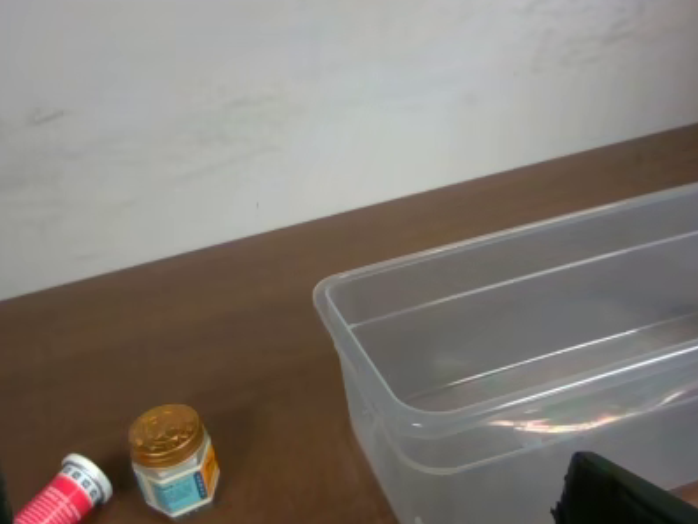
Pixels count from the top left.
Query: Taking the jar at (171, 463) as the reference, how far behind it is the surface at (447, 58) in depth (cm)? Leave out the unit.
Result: 37
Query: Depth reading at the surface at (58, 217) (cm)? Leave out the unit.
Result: 56
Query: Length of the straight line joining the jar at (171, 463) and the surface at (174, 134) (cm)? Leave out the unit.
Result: 38
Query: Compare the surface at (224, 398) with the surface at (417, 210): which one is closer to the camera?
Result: surface at (224, 398)
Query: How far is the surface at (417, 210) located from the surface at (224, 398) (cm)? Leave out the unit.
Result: 35
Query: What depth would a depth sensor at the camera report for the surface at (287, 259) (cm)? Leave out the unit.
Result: 58
